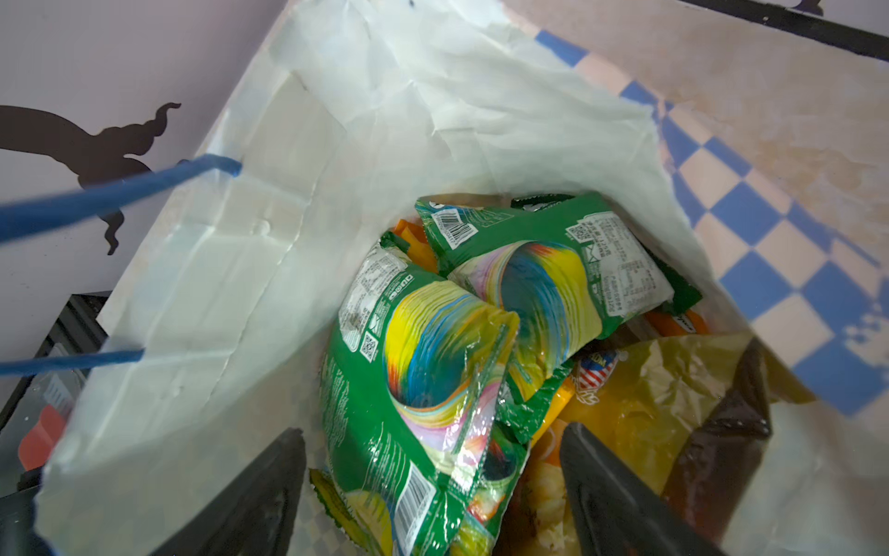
The distance from the fingertips to the crinkly yellow-orange packet at (639,400) is 114 mm.
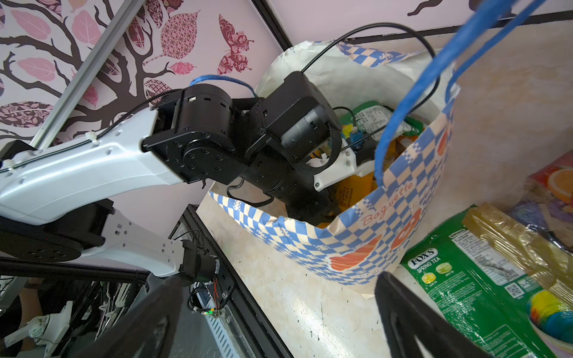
The distance from the fingertips to the paper bag at (356,247) is 109 mm.
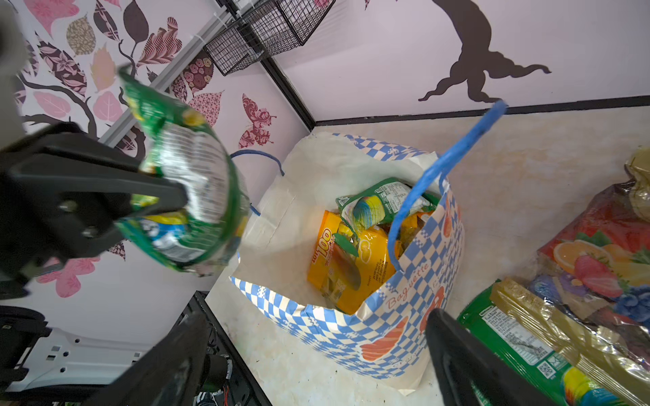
The distance from the fingertips to the yellow-orange packet at (355,267) is 305 mm.
